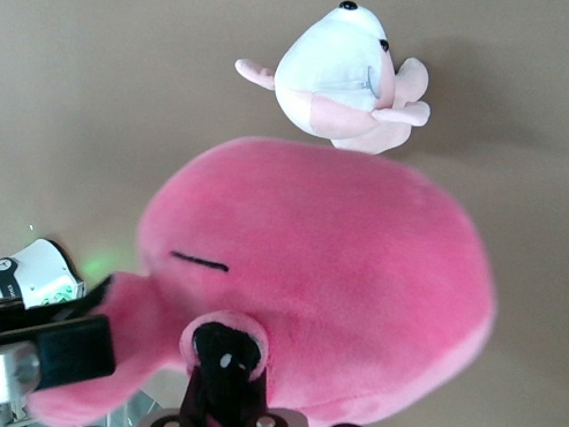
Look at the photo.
The distance of the surface at column 264, row 417 from the surface at column 344, row 81 is about 0.30 m.
The distance of the surface at column 432, row 34 from the surface at column 381, row 19 is about 0.06 m.
The distance of the surface at column 0, row 113 from the surface at column 111, row 351 is about 0.99 m.
Along the camera's viewing axis, the surface at column 264, row 417 is 0.12 m out.
In the depth comparison of the surface at column 0, row 113 and the surface at column 381, row 19, the closer one is the surface at column 381, row 19.
In camera coordinates, the surface at column 344, row 81 has a depth of 0.36 m.
